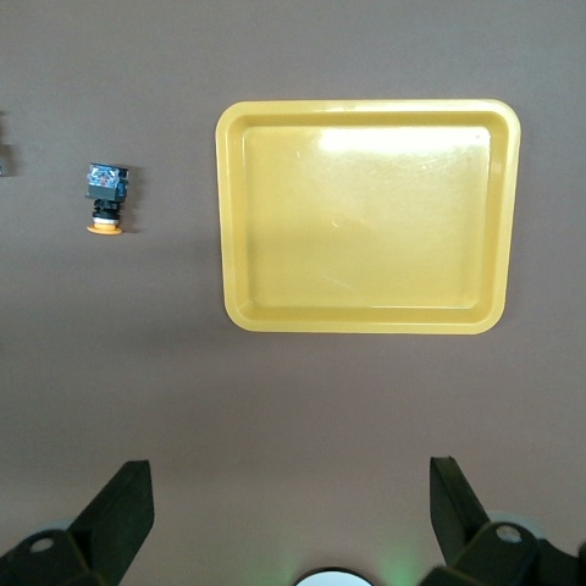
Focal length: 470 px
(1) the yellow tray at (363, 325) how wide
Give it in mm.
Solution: 333 millimetres
